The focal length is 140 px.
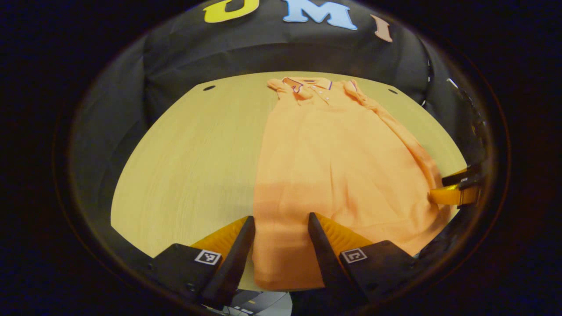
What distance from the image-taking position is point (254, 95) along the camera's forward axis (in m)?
0.377

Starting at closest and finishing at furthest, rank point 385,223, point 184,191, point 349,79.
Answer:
1. point 385,223
2. point 184,191
3. point 349,79

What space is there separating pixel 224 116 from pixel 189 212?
258 millimetres

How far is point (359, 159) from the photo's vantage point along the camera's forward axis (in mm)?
197

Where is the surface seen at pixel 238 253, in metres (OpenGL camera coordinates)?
(-0.030, -0.074, -0.076)

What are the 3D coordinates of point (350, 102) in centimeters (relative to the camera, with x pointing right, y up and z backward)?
(19.4, 18.6, -32.5)

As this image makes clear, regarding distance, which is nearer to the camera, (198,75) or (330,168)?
(330,168)

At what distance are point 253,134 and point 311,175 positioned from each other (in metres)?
0.139

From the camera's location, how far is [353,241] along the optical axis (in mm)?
80

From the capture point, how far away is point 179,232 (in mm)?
132

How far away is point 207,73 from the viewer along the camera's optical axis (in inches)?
21.75

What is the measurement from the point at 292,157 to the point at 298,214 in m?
0.095

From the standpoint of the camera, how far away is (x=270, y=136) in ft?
0.791

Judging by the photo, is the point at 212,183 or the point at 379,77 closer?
the point at 212,183

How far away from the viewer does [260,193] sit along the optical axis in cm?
17.3

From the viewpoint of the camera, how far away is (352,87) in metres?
0.354

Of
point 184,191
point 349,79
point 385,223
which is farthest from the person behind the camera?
point 349,79

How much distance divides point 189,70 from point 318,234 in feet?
3.141

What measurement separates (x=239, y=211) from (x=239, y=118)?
23.0 centimetres

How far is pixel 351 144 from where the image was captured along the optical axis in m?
0.218

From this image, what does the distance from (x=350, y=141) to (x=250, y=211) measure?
0.204 metres

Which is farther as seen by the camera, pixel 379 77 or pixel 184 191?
pixel 379 77

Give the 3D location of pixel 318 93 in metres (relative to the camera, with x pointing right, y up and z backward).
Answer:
(0.109, 0.218, -0.349)
